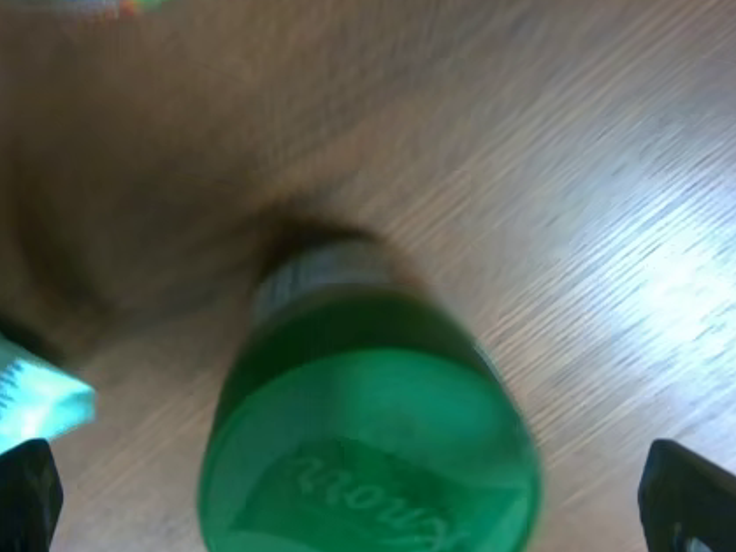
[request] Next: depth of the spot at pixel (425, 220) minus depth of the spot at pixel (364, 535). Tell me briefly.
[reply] 6.8 centimetres behind.
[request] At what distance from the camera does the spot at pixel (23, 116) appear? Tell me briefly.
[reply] Maybe 15.8 centimetres.
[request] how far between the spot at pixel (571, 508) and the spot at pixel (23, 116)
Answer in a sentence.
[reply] My estimate is 22.7 centimetres.
